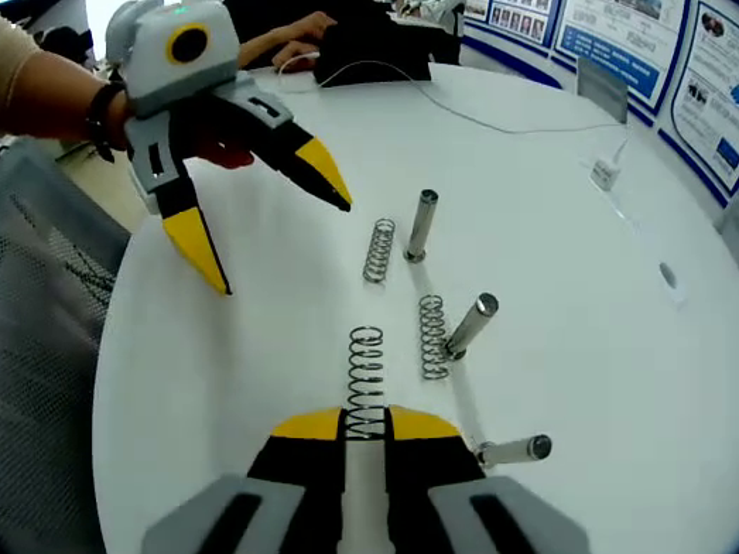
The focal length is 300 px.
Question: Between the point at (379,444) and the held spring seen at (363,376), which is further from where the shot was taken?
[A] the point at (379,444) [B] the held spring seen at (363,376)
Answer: B

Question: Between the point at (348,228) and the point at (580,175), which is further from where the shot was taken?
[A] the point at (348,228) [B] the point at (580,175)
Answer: B

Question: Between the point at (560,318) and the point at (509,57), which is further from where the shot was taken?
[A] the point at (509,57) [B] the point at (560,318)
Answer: A

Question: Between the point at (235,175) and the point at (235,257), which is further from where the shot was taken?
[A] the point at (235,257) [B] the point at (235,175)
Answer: B

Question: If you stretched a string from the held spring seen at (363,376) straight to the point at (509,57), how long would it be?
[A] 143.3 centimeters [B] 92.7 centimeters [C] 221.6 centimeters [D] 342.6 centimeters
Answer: D

